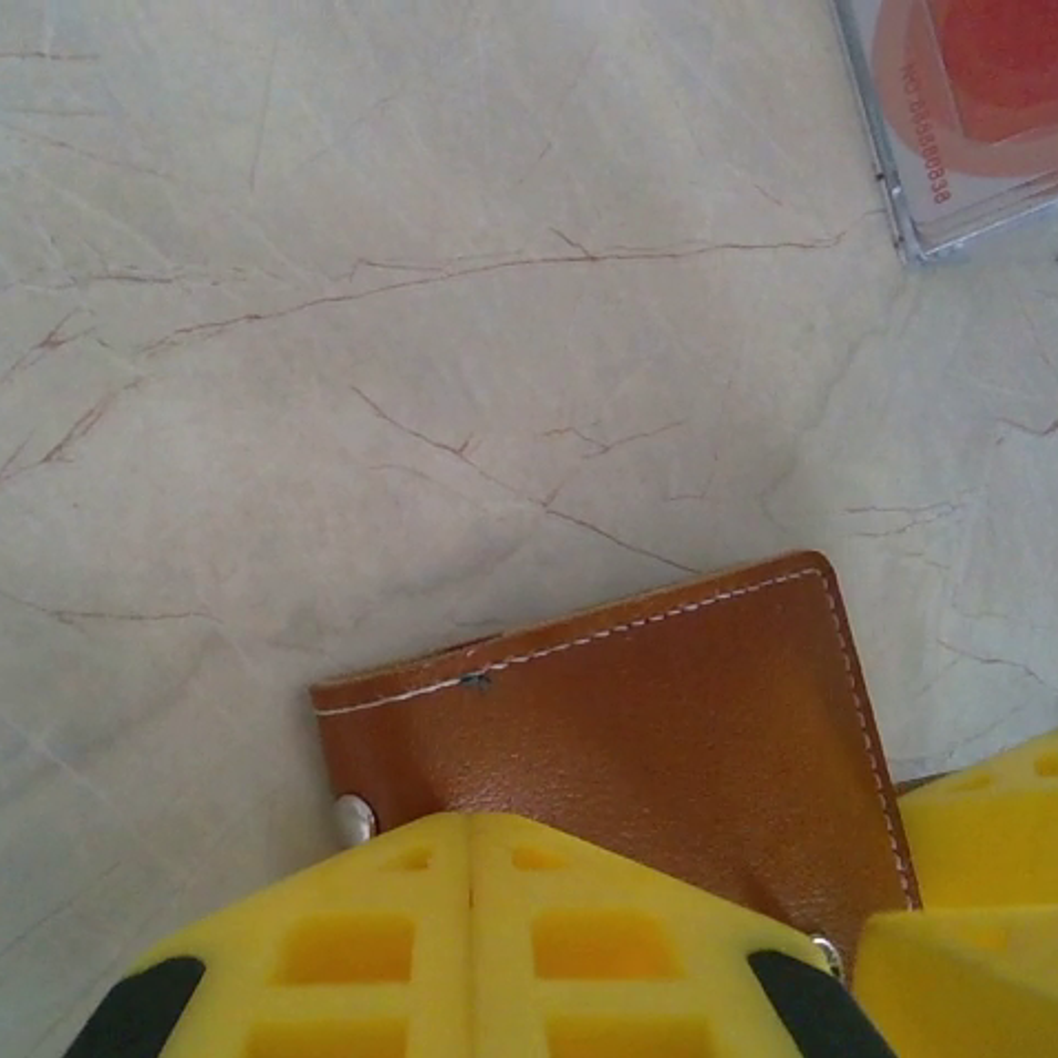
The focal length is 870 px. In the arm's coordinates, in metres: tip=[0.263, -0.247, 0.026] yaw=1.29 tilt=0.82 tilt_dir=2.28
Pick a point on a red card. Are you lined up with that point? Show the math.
Red card: pixel (1019, 69)
Spot straight below the gripper: (417, 847)
Error right in the image ≈ 0.102 m
Error up in the image ≈ 0.126 m
Image right, in the arm's axes = (cos(yaw), sin(yaw)) = (cos(1.29), sin(1.29)) = (0.277, 0.961)
Image up, in the arm's axes = (-sin(yaw), cos(yaw)) = (-0.961, 0.277)
Move = error right × image right + error up × image up = 0.102 × (0.277, 0.961) + 0.126 × (-0.961, 0.277) = (-0.093, 0.133) m
New position = tip + move = (0.263, -0.247) + (-0.093, 0.133) = (0.170, -0.114) m
Length of the move = √((-0.093)² + 0.133²) = 0.162 m
Lined up (within 0.02 m)? 0.162 ≥ 0.02, so no
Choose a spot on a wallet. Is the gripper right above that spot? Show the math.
Wallet: pixel (654, 711)
Spot straight below the gripper: (417, 847)
Error right in the image ≈ 0.026 m
Error up in the image ≈ 0.016 m
Image right, in the arm's axes = (cos(yaw), sin(yaw)) = (cos(1.29), sin(1.29)) = (0.277, 0.961)
Image up, in the arm's axes = (-sin(yaw), cos(yaw)) = (-0.961, 0.277)
Move = error right × image right + error up × image up = 0.026 × (0.277, 0.961) + 0.016 × (-0.961, 0.277) = (-0.008, 0.029) m
New position = tip + move = (0.263, -0.247) + (-0.008, 0.029) = (0.255, -0.218) m
Length of the move = √((-0.008)² + 0.029²) = 0.030 m
Lined up (within 0.02 m)? 0.030 ≥ 0.02, so no
